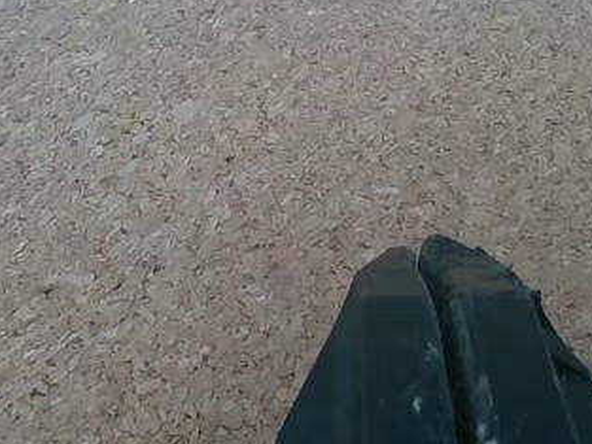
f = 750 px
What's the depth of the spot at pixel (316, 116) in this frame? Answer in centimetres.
roughly 12.8cm

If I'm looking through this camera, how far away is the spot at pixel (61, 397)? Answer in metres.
roughly 0.098m

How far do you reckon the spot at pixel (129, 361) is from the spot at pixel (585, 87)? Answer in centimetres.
roughly 8.9cm

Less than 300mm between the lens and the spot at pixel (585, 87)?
yes

